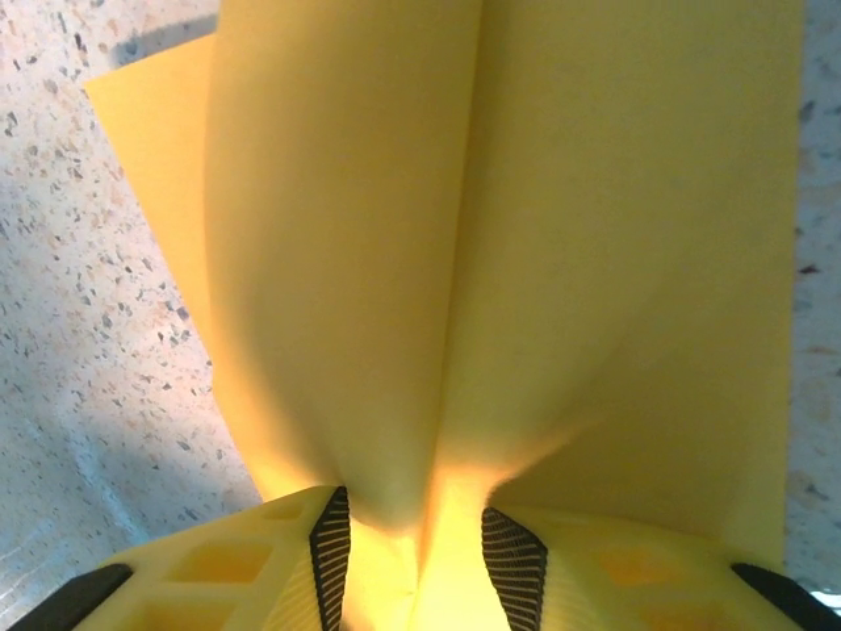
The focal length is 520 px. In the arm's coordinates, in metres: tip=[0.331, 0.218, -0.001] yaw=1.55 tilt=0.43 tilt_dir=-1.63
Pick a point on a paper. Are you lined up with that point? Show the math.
Paper: pixel (492, 259)
Going straight down, the gripper lands at: (430, 511)
Offset right in the picture ≈ 0.009 m
Offset up in the picture ≈ 0.049 m
Picture right, in the arm's axes = (cos(yaw), sin(yaw)) = (cos(1.55), sin(1.55)) = (0.021, 1.000)
Picture up, in the arm's axes = (-sin(yaw), cos(yaw)) = (-1.000, 0.021)
Move = offset right × picture right + offset up × picture up = 0.009 × (0.021, 1.000) + 0.049 × (-1.000, 0.021) = (-0.049, 0.010) m
Target = tip + move = (0.331, 0.218) + (-0.049, 0.010) = (0.282, 0.228) m
Length of the move = √((-0.049)² + 0.010²) = 0.050 m
Lined up (within 0.02 m)? 0.050 ≥ 0.02, so no
